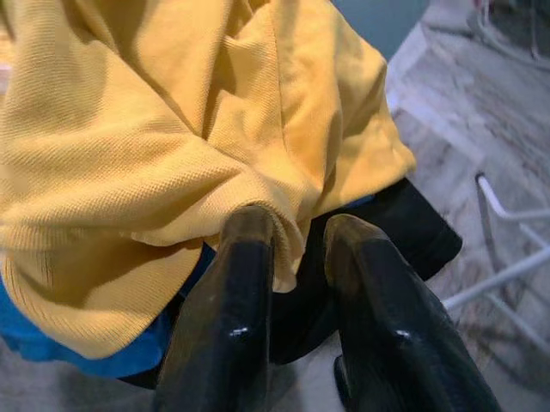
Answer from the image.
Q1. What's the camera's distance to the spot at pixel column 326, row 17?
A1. 18.6 cm

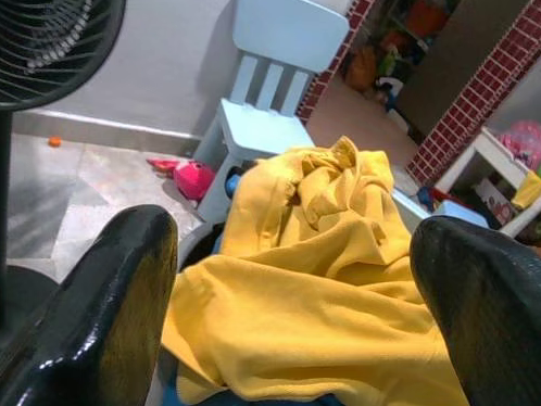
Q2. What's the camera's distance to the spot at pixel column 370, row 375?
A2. 28.9 cm

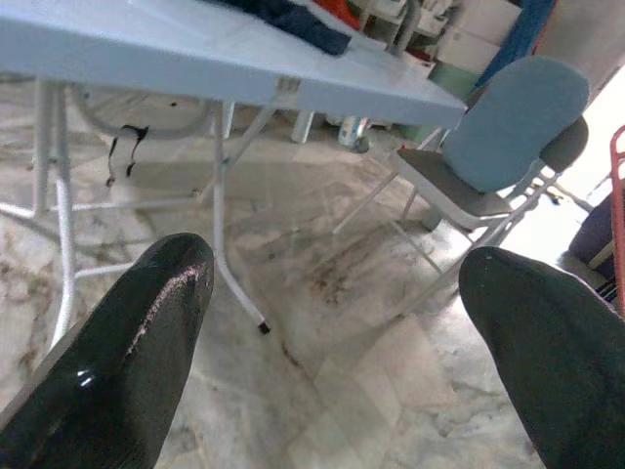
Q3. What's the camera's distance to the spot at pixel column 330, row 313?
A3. 120.6 cm

